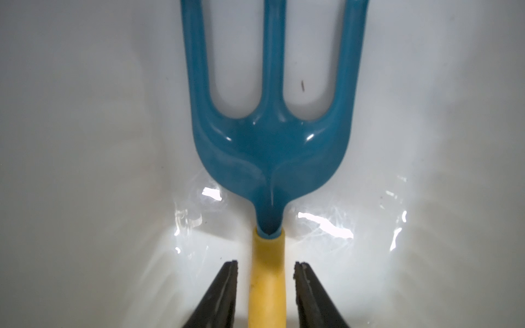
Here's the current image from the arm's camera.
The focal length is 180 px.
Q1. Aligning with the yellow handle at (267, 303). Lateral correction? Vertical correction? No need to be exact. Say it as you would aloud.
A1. Right: zero centimetres; down: two centimetres

